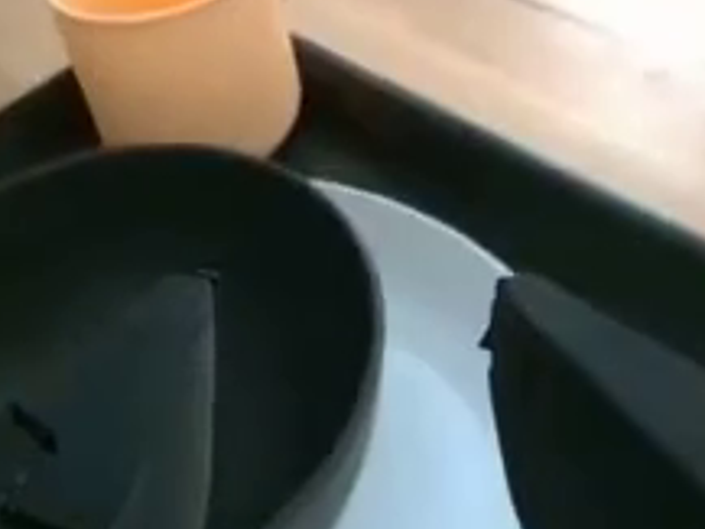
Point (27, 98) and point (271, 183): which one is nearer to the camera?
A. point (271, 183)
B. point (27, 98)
A
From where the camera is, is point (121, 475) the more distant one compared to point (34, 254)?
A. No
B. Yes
A
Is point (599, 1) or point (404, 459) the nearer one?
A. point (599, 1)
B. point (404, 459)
B
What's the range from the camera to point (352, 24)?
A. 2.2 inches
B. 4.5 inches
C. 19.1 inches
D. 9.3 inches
C
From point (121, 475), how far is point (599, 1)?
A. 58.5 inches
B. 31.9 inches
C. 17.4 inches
C
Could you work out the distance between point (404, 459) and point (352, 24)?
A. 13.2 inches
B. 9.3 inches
B
